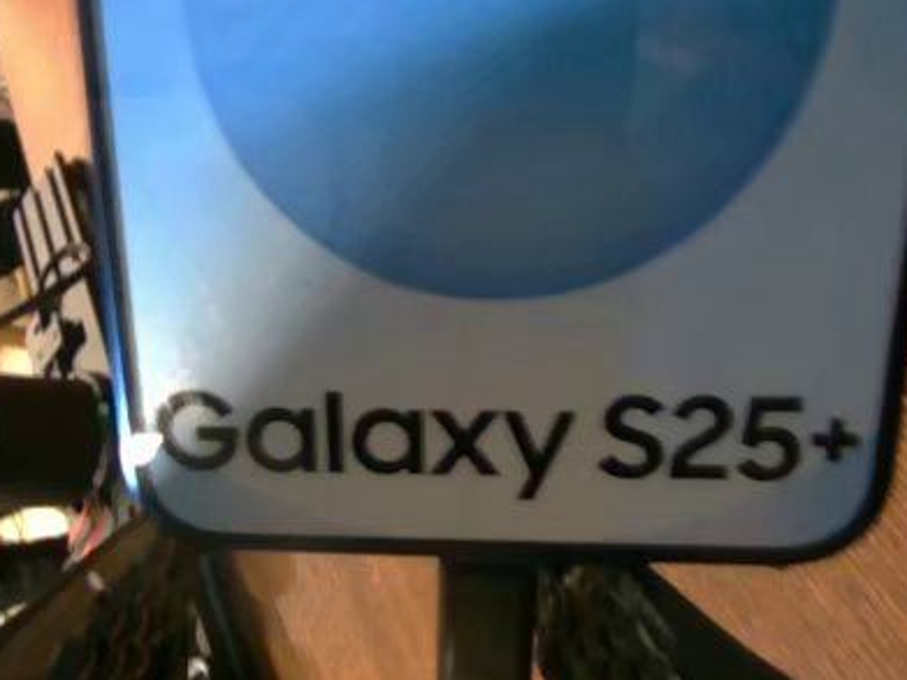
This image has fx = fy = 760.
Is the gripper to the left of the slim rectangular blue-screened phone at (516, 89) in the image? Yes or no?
Yes
